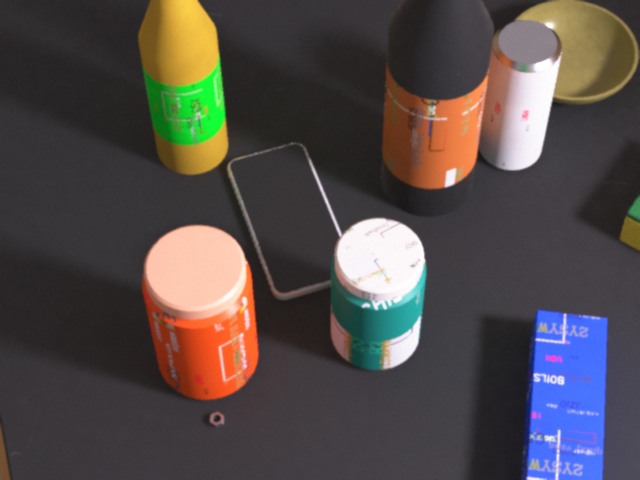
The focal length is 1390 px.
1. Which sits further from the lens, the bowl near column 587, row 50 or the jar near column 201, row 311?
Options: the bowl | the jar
the bowl
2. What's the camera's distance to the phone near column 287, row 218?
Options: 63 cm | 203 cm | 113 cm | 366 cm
113 cm
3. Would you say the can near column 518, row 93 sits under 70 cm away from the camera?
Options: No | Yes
No
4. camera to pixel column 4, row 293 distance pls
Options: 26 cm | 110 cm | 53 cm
110 cm
